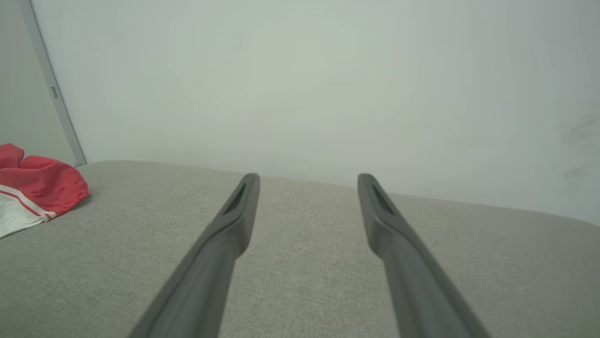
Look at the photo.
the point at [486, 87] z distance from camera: 477 mm
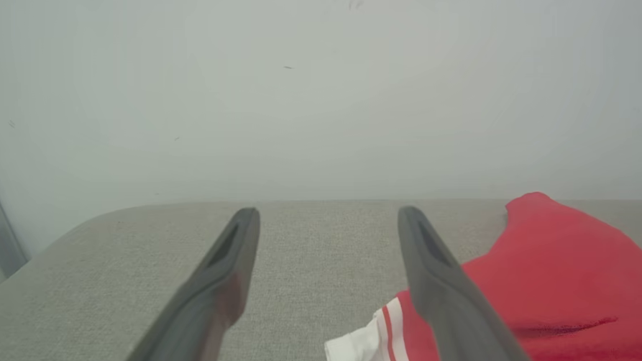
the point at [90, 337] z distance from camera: 285 mm
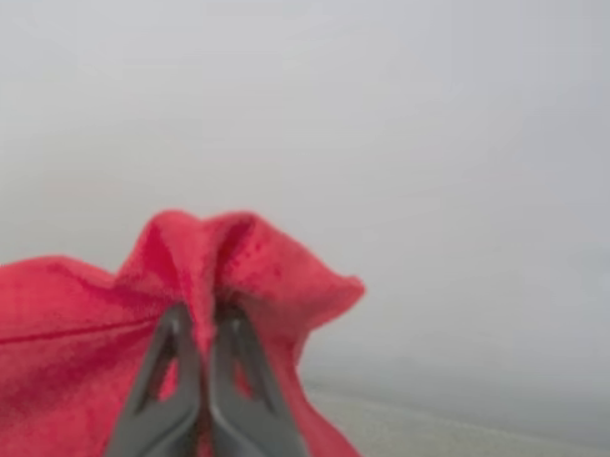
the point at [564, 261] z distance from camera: 508 mm
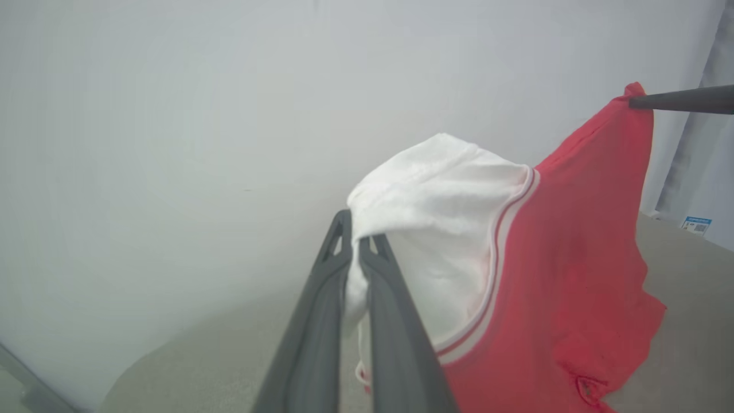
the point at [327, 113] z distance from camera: 563 mm
